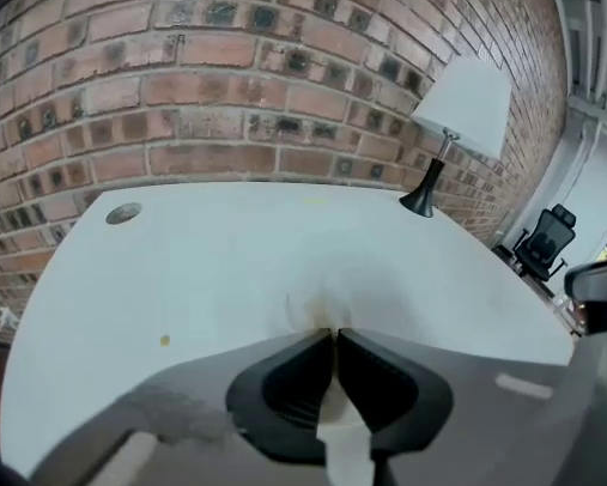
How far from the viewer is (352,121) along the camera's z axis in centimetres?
32.8

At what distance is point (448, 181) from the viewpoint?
54.4 centimetres

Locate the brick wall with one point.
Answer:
[241, 56]

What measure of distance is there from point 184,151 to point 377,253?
36.4cm

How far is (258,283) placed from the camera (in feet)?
0.57

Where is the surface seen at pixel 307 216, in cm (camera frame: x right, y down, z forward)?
(0.5, -4.3, 28.5)

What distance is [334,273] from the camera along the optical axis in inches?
7.85

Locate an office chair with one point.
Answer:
(545,240)

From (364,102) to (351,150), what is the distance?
108mm

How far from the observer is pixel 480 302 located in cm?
18.3

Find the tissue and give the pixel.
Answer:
(326,295)

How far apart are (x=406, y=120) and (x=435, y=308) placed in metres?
0.43

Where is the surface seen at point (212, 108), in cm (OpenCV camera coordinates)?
(-15.7, -22.0, 24.8)

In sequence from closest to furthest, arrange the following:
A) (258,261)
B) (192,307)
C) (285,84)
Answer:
1. (192,307)
2. (258,261)
3. (285,84)

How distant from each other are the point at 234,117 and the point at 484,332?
492 mm

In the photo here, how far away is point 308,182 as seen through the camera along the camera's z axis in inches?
15.66

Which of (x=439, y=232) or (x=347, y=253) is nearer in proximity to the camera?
(x=347, y=253)

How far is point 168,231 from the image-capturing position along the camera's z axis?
208 millimetres

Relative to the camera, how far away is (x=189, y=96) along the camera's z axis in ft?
0.73

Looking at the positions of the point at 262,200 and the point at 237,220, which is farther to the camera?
the point at 262,200
